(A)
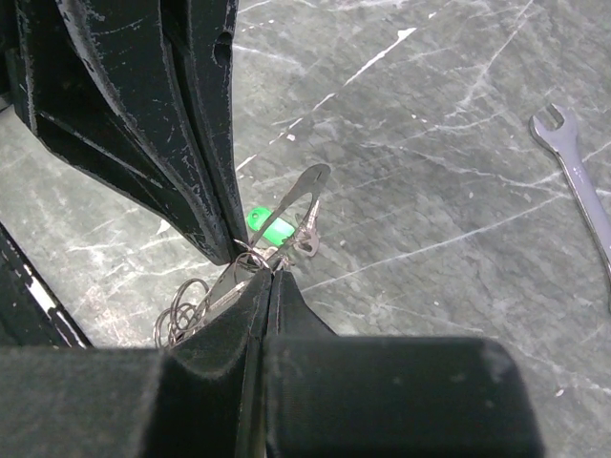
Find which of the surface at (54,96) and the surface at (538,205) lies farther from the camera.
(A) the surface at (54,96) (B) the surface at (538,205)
B
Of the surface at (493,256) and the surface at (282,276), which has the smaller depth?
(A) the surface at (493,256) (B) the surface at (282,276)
B
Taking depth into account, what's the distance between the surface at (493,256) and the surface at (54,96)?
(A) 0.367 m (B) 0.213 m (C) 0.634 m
A
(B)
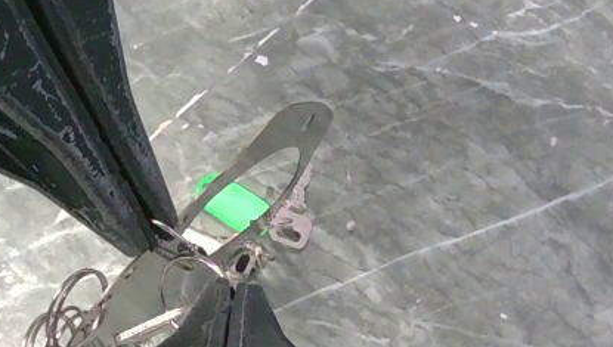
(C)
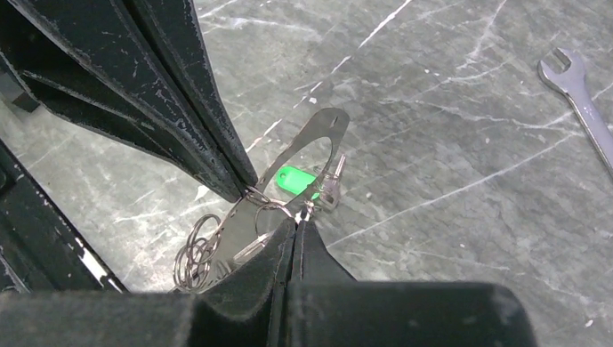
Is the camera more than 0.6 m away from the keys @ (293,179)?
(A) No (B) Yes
A
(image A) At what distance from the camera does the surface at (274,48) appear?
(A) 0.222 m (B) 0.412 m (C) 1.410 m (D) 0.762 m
B
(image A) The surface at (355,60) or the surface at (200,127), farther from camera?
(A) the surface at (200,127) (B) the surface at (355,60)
B
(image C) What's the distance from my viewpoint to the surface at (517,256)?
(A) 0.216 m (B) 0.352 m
B
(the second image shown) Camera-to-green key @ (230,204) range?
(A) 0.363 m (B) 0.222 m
A
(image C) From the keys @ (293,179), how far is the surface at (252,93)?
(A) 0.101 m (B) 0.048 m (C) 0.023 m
A
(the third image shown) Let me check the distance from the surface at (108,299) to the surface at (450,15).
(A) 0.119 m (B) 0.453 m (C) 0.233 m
B
